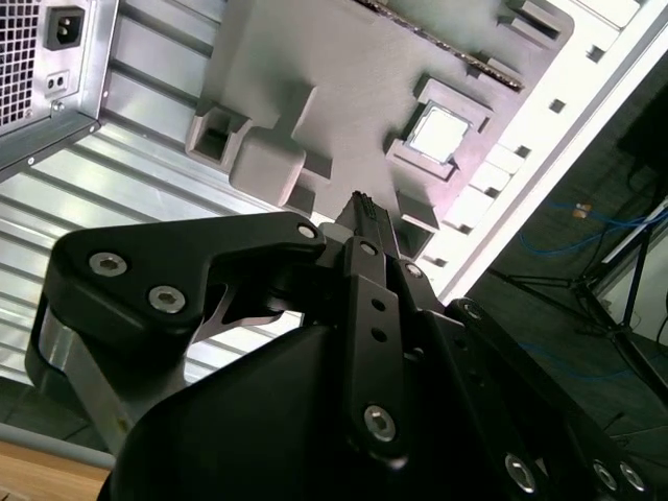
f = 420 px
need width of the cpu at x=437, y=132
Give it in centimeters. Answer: Somewhere near 3.4cm.
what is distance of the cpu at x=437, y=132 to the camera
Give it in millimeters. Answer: Approximately 303mm.
